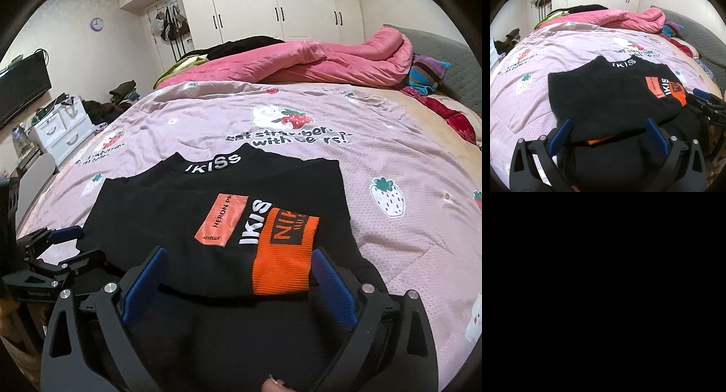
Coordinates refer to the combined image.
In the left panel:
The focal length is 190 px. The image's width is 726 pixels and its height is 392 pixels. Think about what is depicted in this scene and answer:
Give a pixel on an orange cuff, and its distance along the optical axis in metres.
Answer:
[282, 256], 0.153 metres

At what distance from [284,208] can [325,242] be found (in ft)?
0.20

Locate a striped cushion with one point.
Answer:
(424,74)

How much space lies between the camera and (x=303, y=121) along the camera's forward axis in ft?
1.21

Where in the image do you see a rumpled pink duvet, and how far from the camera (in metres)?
[301,60], 0.659 metres

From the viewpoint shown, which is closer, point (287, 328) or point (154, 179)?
point (287, 328)

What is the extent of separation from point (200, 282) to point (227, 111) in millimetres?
451

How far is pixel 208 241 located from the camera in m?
0.19

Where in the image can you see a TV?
(20, 87)

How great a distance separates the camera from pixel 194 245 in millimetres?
184

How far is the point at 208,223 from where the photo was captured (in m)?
0.20

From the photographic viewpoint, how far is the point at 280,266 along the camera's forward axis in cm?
14.7

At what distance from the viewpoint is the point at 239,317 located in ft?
0.44

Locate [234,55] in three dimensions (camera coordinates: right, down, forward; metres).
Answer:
(-0.026, -0.669, 0.682)

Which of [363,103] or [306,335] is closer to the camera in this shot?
[306,335]

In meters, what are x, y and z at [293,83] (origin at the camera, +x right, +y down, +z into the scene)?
(0.245, -0.520, 0.697)

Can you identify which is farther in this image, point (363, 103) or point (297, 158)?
point (363, 103)

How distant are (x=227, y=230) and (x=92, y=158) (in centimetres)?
57.0

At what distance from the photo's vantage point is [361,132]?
0.31m

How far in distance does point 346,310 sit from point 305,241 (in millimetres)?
90

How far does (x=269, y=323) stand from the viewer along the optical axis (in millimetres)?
126
